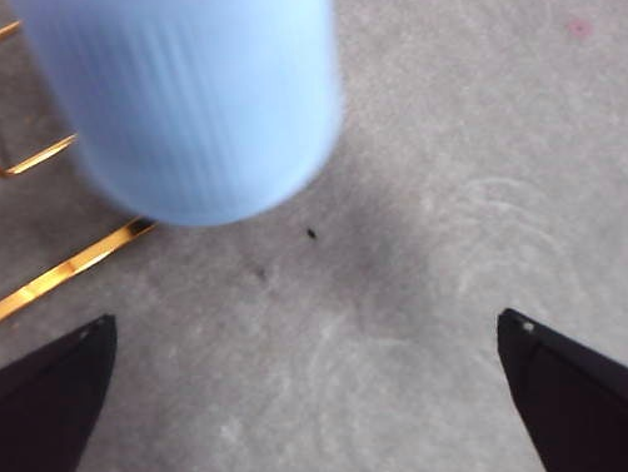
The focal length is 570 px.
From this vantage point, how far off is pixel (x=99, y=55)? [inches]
4.5 inches
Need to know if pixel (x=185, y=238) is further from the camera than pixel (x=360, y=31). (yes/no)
no
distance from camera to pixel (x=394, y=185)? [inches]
9.2 inches
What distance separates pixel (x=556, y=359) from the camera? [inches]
4.3 inches
